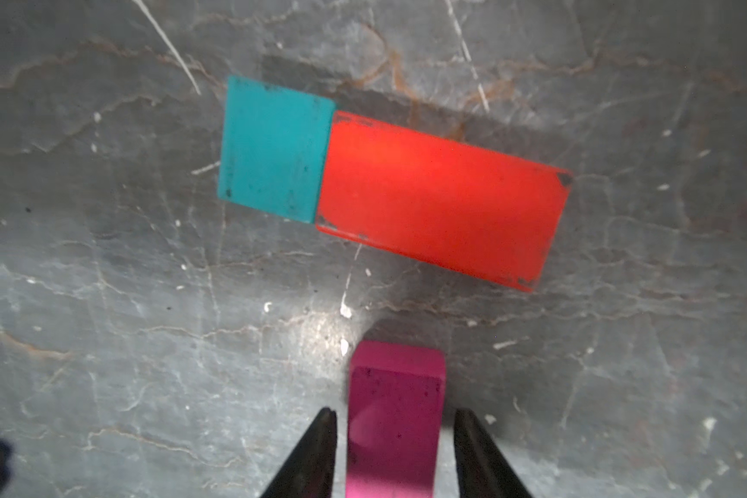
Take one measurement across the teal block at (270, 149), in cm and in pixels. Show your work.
True size ~ 2.8 cm
Edge pixels: (223, 140), (325, 160)
Size in pixels = sqrt((325 - 223)**2 + (160 - 140)**2) = 104 px
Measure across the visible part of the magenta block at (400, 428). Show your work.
True size ~ 2.8 cm
Edge pixels: (347, 426), (440, 431)
Size in pixels = sqrt((440 - 347)**2 + (431 - 426)**2) = 93 px
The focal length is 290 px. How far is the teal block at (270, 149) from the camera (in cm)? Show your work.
Distance from the camera = focal length * true size / size in pixels = 290 * 2.8 / 104 = 7.8 cm
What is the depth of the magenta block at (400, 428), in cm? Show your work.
Distance from the camera = focal length * true size / size in pixels = 290 * 2.8 / 93 = 8.7 cm
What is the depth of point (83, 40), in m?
0.091
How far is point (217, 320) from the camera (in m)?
0.105
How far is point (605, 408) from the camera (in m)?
0.093
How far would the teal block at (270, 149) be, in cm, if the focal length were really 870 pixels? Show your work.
Distance from the camera = focal length * true size / size in pixels = 870 * 2.8 / 104 = 23.4 cm
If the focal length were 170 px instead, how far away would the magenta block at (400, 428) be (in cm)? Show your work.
Distance from the camera = focal length * true size / size in pixels = 170 * 2.8 / 93 = 5.1 cm
